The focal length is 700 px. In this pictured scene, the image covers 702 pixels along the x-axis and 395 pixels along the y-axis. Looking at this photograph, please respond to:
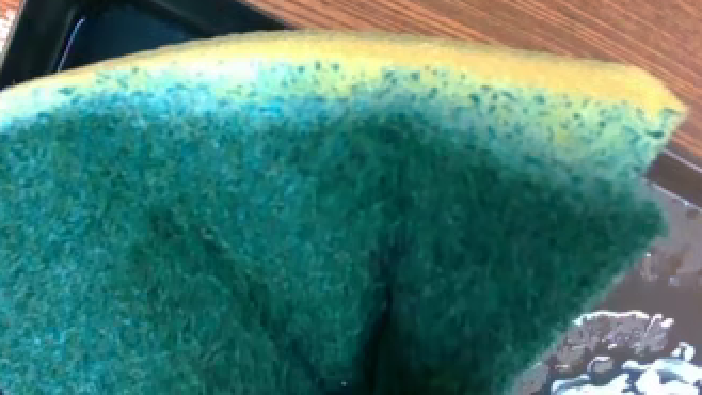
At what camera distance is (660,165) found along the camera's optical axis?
0.290 m

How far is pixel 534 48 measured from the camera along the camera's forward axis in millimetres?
283

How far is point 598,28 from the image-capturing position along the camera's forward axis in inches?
11.41

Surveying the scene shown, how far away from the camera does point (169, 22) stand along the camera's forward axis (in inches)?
9.48

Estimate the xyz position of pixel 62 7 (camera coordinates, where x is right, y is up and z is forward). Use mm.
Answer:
(-87, 57, 217)

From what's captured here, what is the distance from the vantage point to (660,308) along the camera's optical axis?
304 millimetres

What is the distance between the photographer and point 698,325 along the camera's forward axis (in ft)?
1.016

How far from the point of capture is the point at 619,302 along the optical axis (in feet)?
0.976

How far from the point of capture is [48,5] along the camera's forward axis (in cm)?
20.8

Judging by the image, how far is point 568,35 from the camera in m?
0.287
